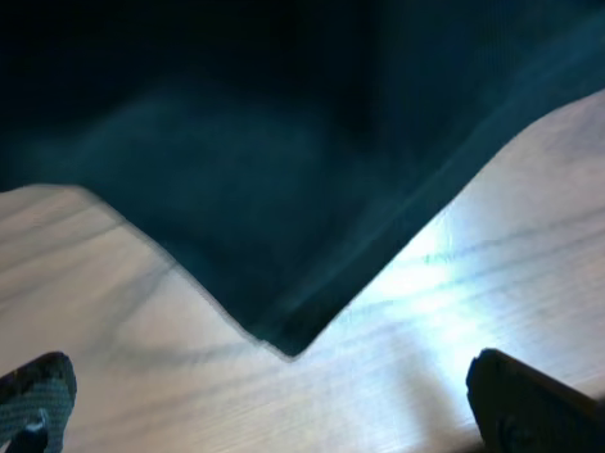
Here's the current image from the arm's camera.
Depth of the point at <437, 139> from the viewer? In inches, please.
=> 5.3in from the camera.
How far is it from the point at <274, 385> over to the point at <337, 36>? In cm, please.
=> roughly 14.2cm
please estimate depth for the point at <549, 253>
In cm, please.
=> I'd estimate 16.7cm.
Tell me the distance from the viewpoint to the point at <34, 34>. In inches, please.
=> 4.0in from the camera.
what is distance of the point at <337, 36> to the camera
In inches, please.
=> It's 4.5in away.
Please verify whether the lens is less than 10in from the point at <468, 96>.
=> yes
